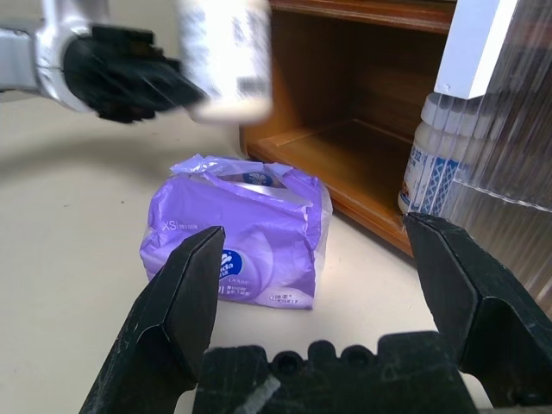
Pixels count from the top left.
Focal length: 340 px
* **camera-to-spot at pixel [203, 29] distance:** 18 cm
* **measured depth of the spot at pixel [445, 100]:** 19 cm
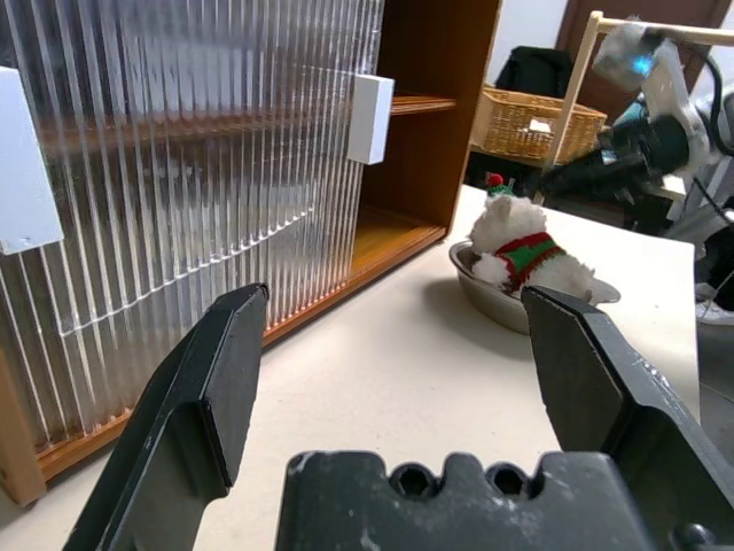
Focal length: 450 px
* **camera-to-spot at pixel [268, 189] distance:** 28 cm
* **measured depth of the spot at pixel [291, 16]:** 25 cm
